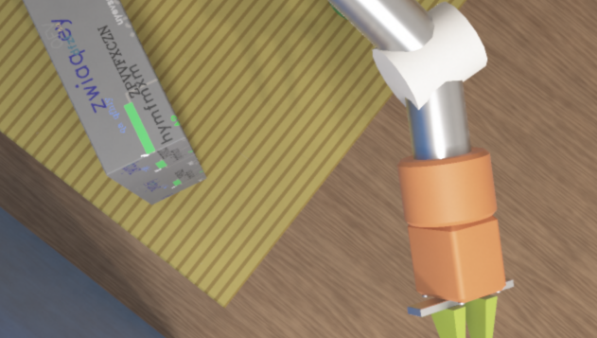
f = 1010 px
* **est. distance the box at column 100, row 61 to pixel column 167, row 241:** 332 mm.
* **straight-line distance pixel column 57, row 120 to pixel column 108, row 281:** 907 mm.
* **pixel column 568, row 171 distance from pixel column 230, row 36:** 1088 mm.
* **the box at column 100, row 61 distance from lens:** 707 mm.
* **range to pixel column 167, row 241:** 1004 mm.
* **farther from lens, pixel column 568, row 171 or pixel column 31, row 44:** Pixel column 568, row 171.
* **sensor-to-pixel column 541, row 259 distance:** 1913 mm.
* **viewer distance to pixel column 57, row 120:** 1012 mm.
